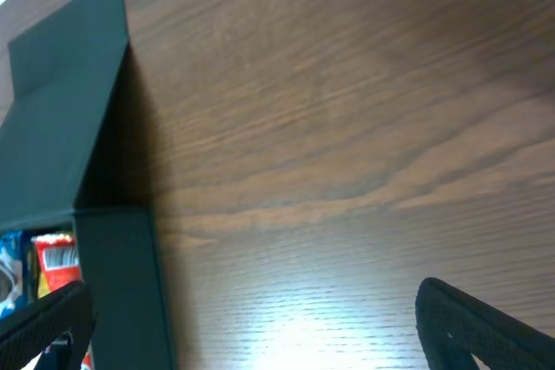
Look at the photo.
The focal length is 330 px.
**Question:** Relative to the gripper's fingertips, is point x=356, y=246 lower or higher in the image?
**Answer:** higher

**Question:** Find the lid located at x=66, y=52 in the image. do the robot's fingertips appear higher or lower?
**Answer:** lower

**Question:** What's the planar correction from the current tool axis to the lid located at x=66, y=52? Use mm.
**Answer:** 209 mm to the left, 50 mm up

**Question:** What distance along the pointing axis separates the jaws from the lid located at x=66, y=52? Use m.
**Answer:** about 0.326 m

